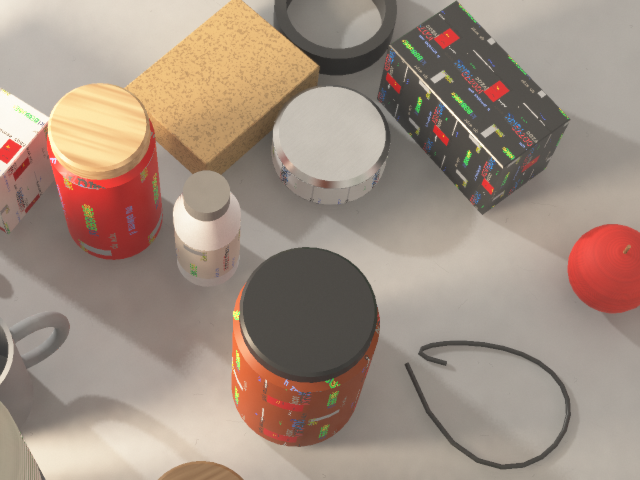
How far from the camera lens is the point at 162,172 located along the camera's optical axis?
3.080ft

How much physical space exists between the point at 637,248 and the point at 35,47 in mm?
468

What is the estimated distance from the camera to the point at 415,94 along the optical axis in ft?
3.01

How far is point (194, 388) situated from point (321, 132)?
203 millimetres

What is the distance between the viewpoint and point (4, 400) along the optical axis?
0.80 metres

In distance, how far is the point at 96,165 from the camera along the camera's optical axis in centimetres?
78.3

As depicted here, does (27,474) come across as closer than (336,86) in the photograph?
Yes

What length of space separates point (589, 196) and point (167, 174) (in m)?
0.31

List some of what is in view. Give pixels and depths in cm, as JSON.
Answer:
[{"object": "bottle", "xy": [207, 229], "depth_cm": 82.8}, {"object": "mug", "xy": [17, 366], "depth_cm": 79.7}]

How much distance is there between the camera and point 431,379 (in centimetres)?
88.9

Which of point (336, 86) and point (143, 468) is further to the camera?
point (336, 86)

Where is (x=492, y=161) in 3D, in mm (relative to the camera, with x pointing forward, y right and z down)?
(880, 118, -54)

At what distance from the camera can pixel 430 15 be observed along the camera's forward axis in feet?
3.31

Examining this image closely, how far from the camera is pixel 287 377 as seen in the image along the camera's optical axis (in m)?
0.74

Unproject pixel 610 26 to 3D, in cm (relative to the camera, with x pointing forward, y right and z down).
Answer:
(101.8, 23.0, -16.9)

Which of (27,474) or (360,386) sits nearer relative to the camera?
(27,474)

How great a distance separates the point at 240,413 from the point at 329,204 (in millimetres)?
171

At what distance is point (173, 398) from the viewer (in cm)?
87.1
